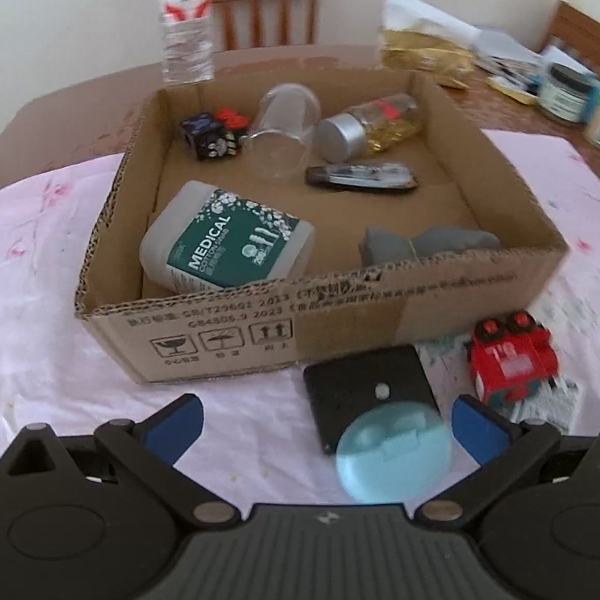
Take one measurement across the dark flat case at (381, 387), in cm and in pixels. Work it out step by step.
Real size ≈ 6.7 cm
Opposite edges: (312, 413), (424, 372)
Size in pixels = √((424 − 312)² + (413 − 372)²) = 119 px
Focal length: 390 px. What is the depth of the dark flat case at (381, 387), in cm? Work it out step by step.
Depth = focal length × real size / size in pixels = 390 × 6.7 / 119 = 22.0 cm
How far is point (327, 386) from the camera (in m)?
0.21
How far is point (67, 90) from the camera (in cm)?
45.5
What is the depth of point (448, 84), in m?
0.46
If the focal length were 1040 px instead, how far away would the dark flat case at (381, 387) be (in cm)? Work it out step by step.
Depth = focal length × real size / size in pixels = 1040 × 6.7 / 119 = 58.6 cm
